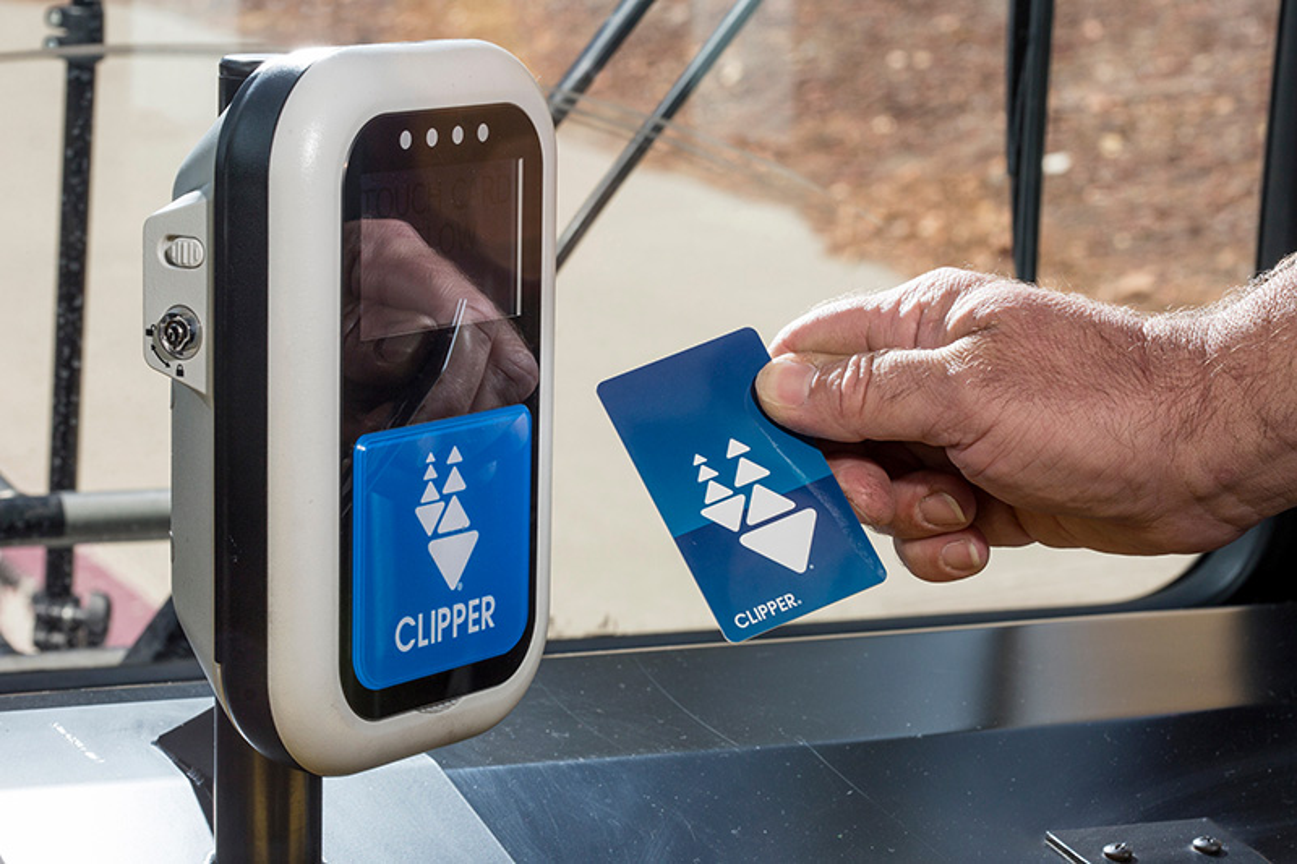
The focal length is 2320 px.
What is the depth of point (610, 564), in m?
1.082
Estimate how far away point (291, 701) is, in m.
0.593
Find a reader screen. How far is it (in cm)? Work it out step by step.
Location: (436, 406)
Edges: (427, 702), (451, 109)
Span in the image = √((451 - 427)² + (702 - 109)²) = 593 px
Physical span ≈ 15.6 cm
Distance = focal length × physical span / span in the image = 2320 × 15.6 / 593 = 61.0 cm
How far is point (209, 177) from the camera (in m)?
0.579
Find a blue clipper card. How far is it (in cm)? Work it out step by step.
Location: (738, 488)
Edges: (657, 362), (816, 608)
Span in the image = √((816 - 657)² + (608 - 362)²) = 293 px
Physical span ≈ 9.6 cm
Distance = focal length × physical span / span in the image = 2320 × 9.6 / 293 = 76.0 cm
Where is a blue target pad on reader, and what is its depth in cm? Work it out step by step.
Location: (440, 545)
Edges: (404, 681), (472, 415)
Span in the image = √((472 - 404)² + (681 - 415)²) = 275 px
Physical span ≈ 7.3 cm
Distance = focal length × physical span / span in the image = 2320 × 7.3 / 275 = 61.6 cm
